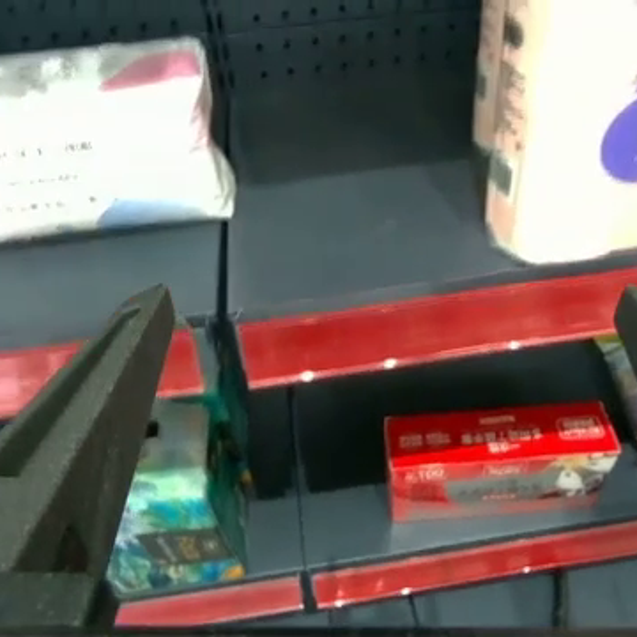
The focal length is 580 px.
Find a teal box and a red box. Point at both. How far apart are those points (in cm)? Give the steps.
Teal box: pixel (181, 538), depth ≈ 53.3 cm
Red box: pixel (519, 459), depth ≈ 59.0 cm
Offset in the image plane ≈ 33.4 cm
Depth offset = 59.0 − 53.3 = 5.7 cm
Distance = √(offset in the image plane² + depth offset²) = √(33.4² + 5.7²) = 33.9 cm
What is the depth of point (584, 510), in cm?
66.6
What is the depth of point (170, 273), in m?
0.360
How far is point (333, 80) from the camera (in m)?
0.527
